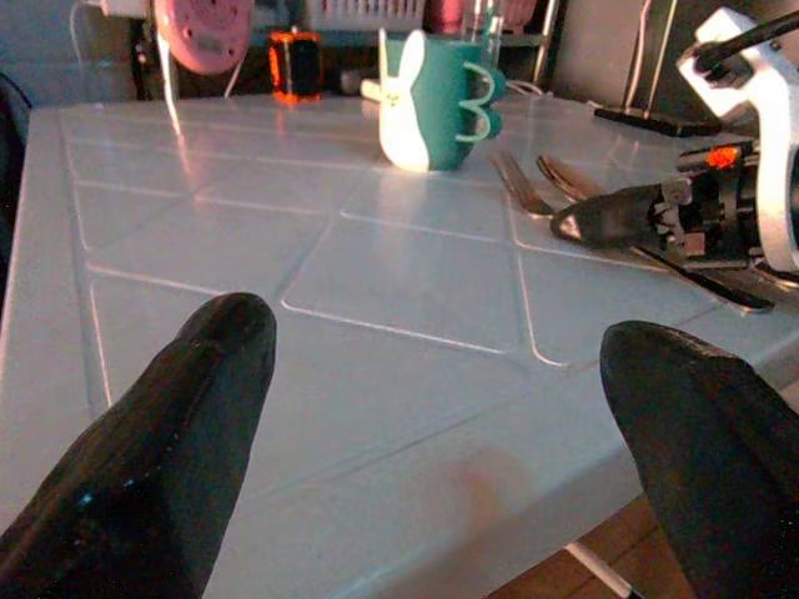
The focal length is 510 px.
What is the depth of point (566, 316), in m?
0.229
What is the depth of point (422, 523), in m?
0.134
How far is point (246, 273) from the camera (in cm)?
25.0
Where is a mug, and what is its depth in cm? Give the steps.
Pixel: (433, 115)
Edges: (441, 39), (441, 169)
Span in the image = 169 − 39 = 130 px
Real span ≈ 9.2 cm
Distance from the camera = focal length × real span / span in the image = 510 × 9.2 / 130 = 36.1 cm
